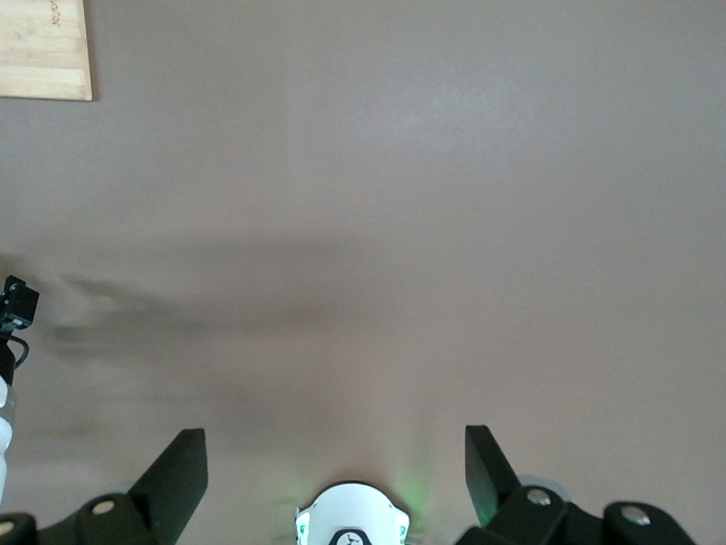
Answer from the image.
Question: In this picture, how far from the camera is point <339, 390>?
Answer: 68.0 cm

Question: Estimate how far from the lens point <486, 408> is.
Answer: 68.6 cm

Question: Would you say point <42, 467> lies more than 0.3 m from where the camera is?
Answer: Yes

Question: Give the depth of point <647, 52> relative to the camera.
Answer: 56.4 cm

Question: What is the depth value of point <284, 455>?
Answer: 70.9 cm

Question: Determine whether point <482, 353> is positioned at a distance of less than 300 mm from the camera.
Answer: No

